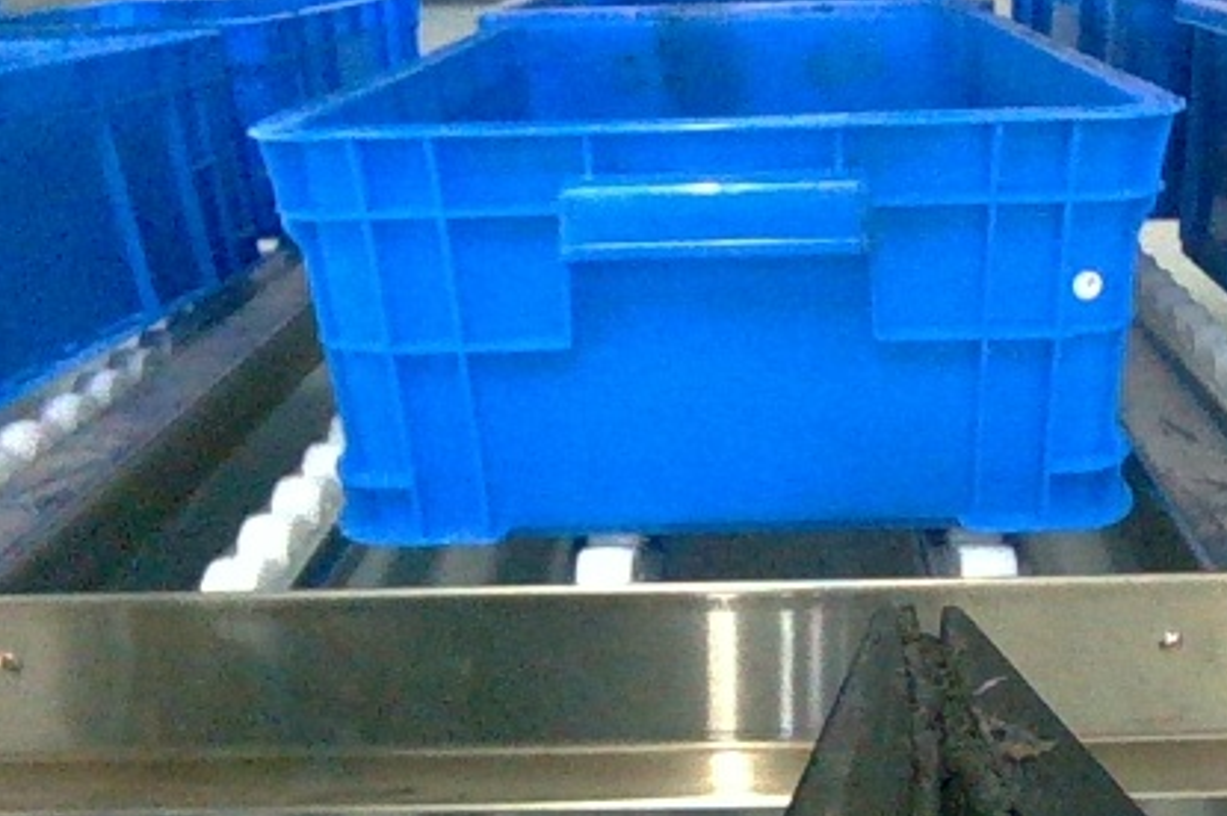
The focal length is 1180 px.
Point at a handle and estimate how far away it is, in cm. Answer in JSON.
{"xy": [802, 217], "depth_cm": 38.1}
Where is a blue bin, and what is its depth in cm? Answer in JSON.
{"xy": [684, 267], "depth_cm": 39.8}
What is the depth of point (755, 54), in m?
0.773
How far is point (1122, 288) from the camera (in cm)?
41.2
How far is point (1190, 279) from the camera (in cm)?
82.8
